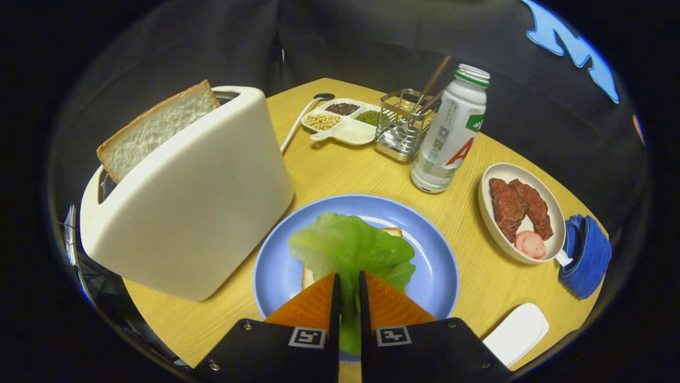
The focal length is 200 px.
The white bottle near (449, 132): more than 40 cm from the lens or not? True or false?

false

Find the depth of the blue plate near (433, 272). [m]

~0.194 m

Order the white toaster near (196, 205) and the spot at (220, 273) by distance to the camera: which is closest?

the white toaster near (196, 205)

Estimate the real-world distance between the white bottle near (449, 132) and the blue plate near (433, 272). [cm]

~18.4 cm

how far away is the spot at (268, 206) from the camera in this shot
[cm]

~21.9 cm

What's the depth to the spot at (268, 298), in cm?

~17.0 cm

